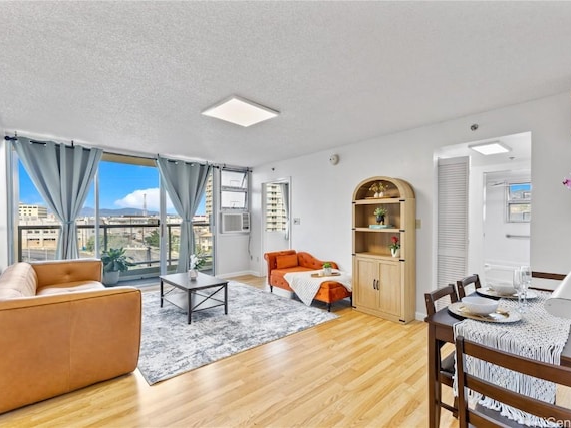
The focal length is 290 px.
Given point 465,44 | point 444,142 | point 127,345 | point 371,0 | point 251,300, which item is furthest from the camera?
point 251,300

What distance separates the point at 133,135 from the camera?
4.15m

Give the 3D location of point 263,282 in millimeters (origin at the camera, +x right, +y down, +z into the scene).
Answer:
(-438, 1372, 5839)

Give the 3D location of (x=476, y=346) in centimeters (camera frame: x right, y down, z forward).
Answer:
(69, 48, 102)

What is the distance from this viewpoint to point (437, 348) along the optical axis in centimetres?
151

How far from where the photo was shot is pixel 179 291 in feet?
14.8

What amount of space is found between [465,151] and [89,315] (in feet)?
15.0

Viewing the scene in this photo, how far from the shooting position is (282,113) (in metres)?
3.23

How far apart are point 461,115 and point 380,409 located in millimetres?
3101

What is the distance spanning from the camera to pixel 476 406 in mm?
1428

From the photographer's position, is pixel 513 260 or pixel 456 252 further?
pixel 513 260

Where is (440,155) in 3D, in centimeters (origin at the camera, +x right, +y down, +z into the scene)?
(199, -75, 365)

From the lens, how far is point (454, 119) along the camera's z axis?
3.37 m

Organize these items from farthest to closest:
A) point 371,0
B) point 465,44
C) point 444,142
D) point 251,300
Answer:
1. point 251,300
2. point 444,142
3. point 465,44
4. point 371,0

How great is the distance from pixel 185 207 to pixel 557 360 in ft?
18.5

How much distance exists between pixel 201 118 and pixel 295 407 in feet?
9.90

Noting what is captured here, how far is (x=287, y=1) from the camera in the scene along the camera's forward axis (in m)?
1.53

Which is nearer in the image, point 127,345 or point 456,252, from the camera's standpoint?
point 127,345

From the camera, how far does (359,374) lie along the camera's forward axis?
239 cm

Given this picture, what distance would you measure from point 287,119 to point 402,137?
1.63 meters

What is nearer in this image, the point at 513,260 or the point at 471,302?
the point at 471,302

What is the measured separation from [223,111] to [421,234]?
2.84m

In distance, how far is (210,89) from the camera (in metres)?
2.61
